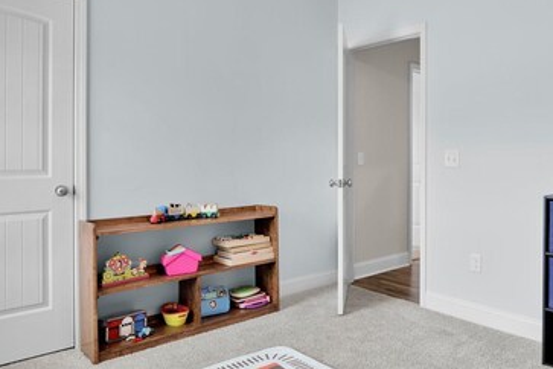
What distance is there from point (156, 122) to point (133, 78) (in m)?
0.30

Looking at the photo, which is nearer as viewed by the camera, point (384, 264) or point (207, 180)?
point (207, 180)

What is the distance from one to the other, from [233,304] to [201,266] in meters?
0.40

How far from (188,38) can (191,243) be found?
136cm

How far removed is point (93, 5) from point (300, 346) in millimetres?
2315

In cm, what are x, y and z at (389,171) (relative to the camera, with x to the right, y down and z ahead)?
(109, -13, 466)

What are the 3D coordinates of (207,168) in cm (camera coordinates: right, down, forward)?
(-45, -12, 349)

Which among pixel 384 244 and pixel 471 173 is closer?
pixel 471 173

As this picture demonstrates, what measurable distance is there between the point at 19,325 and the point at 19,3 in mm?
1705

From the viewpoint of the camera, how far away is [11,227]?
9.28 feet

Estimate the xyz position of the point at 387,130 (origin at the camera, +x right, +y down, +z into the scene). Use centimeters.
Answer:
(106, -52, 457)

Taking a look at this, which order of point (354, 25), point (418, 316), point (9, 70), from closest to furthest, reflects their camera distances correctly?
1. point (9, 70)
2. point (418, 316)
3. point (354, 25)

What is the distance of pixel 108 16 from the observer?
3048 mm

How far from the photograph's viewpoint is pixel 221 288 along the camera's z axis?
347cm

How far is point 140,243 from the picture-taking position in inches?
127

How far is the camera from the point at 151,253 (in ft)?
10.7

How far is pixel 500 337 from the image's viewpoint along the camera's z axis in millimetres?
2870

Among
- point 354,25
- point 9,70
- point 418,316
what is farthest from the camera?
point 354,25

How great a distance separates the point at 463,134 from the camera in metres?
3.18

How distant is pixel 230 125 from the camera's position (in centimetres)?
358

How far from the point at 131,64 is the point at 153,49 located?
0.58 feet

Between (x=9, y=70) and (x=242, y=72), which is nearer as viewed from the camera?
(x=9, y=70)

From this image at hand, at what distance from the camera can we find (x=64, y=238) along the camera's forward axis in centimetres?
298
